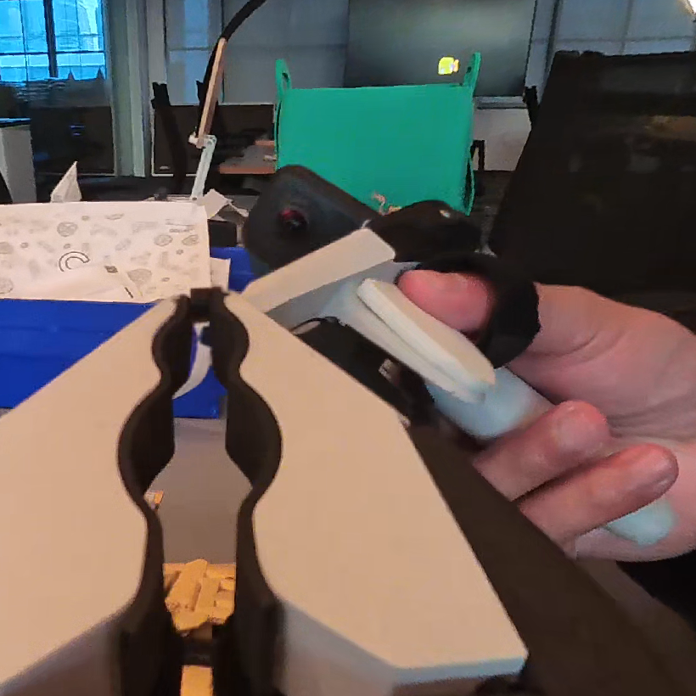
Estimate how far the blue bin at pixel (30, 345) lies from point (341, 281) in the physical scene. Reply in plain English.

They're about 42.4 centimeters apart.

what depth is point (127, 371) at
Reply in plain English.

Depth: 10.2 centimeters.

What is the depth value of the blue bin at pixel (30, 345)? Reply in plain English.

51.7 centimeters or so.

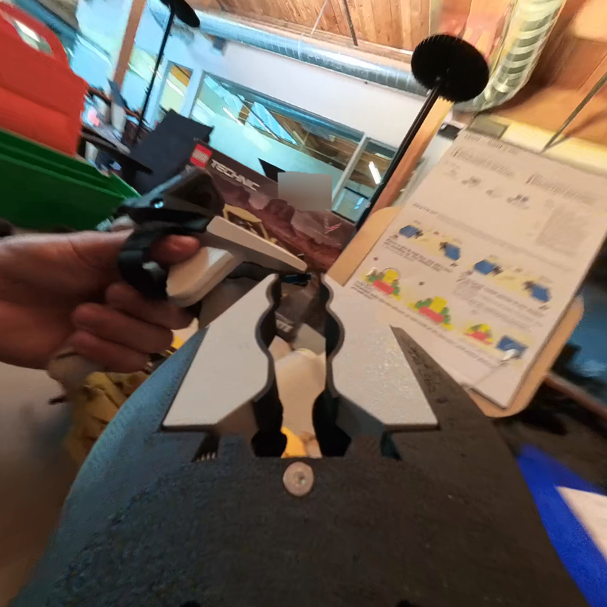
Estimate how far the instruction board at pixel (476, 262) lies from the Lego box at pixel (262, 210) in the physical scene. Reply in plain English.

They're about 39.1 centimeters apart.

what depth is the Lego box at pixel (262, 210) at
Reply in plain English.

Depth: 50.5 centimeters.

What is the depth value of point (277, 381)? Reply in plain English.

33.7 centimeters or so.

